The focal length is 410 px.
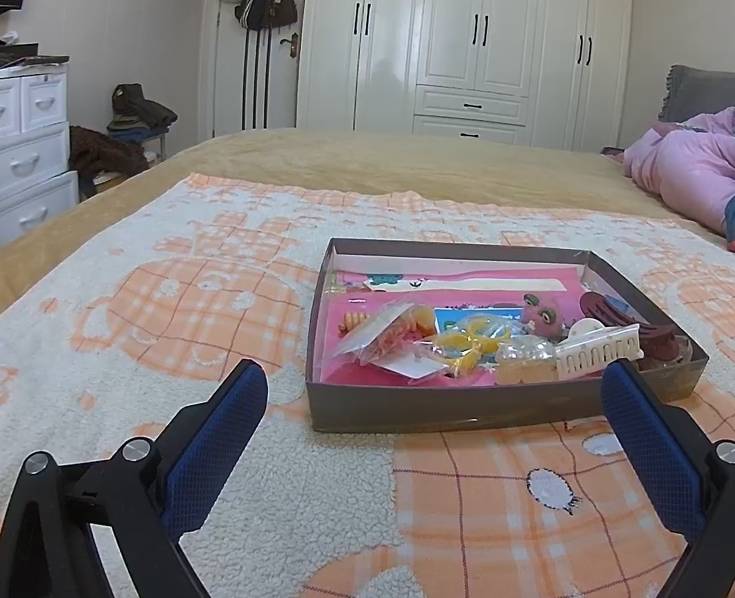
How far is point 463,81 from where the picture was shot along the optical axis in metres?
2.44

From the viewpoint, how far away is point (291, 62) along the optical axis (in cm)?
281.0

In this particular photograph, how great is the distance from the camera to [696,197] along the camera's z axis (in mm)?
713

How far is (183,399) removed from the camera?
25.4 cm

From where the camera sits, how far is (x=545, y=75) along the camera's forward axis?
7.738 ft

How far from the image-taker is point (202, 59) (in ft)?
9.29

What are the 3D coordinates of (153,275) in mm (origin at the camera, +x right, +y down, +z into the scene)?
(-232, -18, 400)

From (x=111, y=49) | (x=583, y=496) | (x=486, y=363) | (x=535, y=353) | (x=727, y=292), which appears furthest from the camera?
(x=111, y=49)

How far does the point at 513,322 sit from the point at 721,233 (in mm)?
729

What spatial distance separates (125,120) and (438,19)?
208.2cm

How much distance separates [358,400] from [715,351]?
34.7 centimetres

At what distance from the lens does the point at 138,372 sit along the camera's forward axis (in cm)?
27.2

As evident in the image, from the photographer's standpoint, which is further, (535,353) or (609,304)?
(609,304)

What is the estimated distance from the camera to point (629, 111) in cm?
232.9

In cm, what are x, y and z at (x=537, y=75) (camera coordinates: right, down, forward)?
(114.5, -154.3, 236.8)

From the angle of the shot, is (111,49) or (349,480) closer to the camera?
(349,480)

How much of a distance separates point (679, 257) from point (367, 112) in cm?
244.3

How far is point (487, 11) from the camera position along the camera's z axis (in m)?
2.19

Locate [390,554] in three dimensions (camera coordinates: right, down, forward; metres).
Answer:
(0.006, 0.123, 0.170)

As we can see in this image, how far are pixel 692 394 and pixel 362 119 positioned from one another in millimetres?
2693

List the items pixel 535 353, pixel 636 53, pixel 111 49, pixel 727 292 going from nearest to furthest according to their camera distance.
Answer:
pixel 535 353, pixel 727 292, pixel 111 49, pixel 636 53

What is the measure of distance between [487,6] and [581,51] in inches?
30.17
